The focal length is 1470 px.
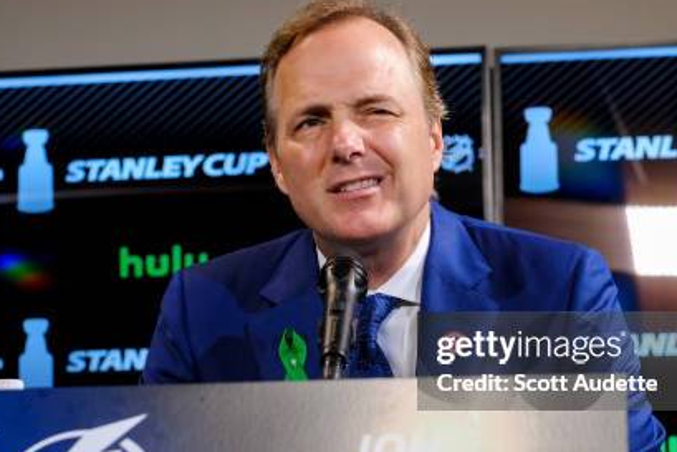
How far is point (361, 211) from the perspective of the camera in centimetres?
218

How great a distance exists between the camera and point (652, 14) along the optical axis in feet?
13.0

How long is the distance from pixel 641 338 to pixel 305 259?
1.49 meters

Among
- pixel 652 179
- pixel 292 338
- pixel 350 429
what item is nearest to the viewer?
pixel 350 429

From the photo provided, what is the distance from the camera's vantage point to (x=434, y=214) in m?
2.42

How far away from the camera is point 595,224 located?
3658 mm

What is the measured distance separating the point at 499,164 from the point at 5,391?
2.48 m

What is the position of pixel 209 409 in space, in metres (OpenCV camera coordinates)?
(-0.12, 0.17, 1.34)

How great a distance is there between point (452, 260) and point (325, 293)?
0.75 meters

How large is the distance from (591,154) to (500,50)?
351 mm

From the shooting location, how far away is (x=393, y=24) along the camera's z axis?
2228 millimetres

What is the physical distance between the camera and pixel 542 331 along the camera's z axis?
85.1 inches

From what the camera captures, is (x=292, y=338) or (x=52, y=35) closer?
(x=292, y=338)

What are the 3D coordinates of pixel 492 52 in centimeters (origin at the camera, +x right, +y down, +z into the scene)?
(41, -46, 394)

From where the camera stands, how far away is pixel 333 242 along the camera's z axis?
223 cm

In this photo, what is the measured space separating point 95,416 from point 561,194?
8.11 ft

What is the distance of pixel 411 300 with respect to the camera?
2.24 metres

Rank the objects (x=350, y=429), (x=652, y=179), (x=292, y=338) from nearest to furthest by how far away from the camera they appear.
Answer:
(x=350, y=429) < (x=292, y=338) < (x=652, y=179)

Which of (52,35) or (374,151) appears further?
(52,35)

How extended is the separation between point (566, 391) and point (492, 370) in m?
0.64

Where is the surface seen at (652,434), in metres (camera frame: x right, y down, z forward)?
(0.42, 0.28, 1.96)

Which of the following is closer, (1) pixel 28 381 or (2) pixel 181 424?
(2) pixel 181 424

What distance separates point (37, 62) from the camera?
164 inches
